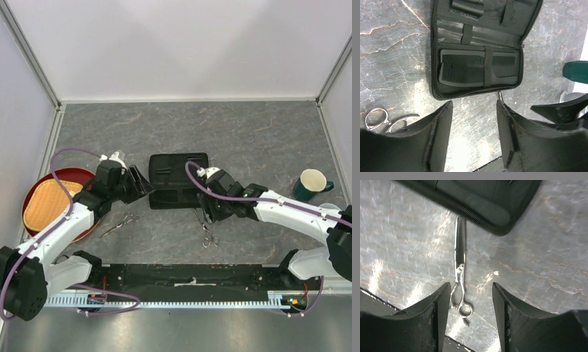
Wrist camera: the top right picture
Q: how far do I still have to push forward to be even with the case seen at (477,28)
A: 143 mm
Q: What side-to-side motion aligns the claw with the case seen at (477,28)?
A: 4 mm to the right
